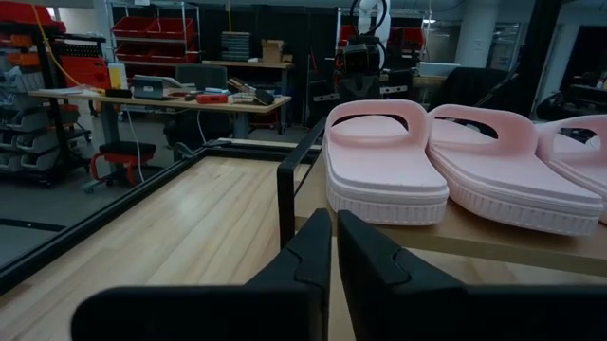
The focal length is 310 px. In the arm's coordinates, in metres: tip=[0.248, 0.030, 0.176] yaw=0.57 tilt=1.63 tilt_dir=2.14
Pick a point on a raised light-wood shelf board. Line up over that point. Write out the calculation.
Raised light-wood shelf board: at (493, 241)
Spot straight below the gripper: below the image
Gap right in the image: about 0.106 m
Gap up in the image: about 0.066 m
Image right, in the arm's axes = (cos(yaw), sin(yaw)) = (cos(0.57), sin(0.57)) = (0.842, 0.540)
Image up, in the arm's axes = (-sin(yaw), cos(yaw)) = (-0.540, 0.842)
Move = gap right * image right + gap up * image up = 0.106 * (0.842, 0.540) + 0.066 * (-0.540, 0.842) = (0.054, 0.113) m
Goal = tip + move = (0.248, 0.030) + (0.054, 0.113) = (0.302, 0.143) m
Distance to move = sqrt(0.054^2 + 0.113^2) = 0.125 m
Lined up already (within 0.02 m)? 0.125 >= 0.02, so no
